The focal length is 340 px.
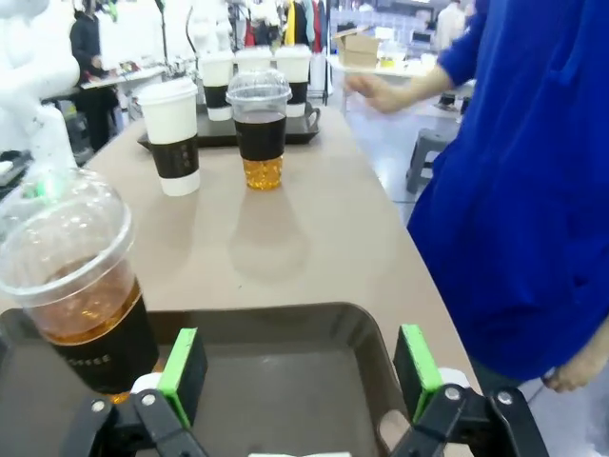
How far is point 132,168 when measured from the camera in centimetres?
60.3

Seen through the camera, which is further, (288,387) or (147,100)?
(147,100)

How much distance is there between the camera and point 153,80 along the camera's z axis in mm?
2237

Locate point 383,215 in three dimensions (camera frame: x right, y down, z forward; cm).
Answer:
(10.9, -3.2, 46.8)

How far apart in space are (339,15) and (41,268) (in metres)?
5.86

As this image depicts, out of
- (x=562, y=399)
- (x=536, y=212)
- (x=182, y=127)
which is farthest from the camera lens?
(x=562, y=399)

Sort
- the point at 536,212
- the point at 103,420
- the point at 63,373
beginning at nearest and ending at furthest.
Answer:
the point at 103,420, the point at 63,373, the point at 536,212

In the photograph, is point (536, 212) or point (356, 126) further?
point (356, 126)

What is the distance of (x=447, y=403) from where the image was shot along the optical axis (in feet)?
0.28

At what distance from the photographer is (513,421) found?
0.07 m

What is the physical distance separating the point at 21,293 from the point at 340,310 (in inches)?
9.29

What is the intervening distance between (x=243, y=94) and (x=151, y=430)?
428 mm

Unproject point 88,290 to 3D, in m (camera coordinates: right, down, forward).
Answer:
(-0.107, 0.026, 0.146)

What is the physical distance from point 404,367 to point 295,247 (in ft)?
0.97

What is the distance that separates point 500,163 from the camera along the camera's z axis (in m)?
0.36

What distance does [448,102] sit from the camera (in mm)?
4407

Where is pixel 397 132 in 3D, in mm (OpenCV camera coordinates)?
(971, -1118, 3446)

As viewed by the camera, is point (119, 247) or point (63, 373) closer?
point (119, 247)

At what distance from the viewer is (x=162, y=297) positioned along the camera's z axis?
0.33 metres

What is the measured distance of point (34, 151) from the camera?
0.71 meters

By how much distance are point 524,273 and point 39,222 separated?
1.474 ft

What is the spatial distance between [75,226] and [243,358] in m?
0.18

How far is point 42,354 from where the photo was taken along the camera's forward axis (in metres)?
0.25
